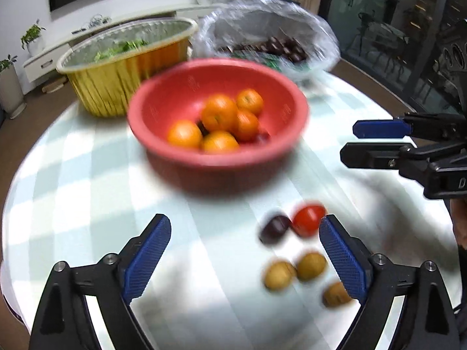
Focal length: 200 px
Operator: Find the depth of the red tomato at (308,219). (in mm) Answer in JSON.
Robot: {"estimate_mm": 158}
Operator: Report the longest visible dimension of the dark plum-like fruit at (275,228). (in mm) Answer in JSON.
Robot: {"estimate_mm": 30}
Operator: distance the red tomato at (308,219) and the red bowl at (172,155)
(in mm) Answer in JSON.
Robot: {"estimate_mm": 122}
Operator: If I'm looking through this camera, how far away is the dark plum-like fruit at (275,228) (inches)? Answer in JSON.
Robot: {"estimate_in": 6.1}
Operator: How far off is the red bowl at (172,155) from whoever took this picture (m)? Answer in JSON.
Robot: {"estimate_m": 0.147}
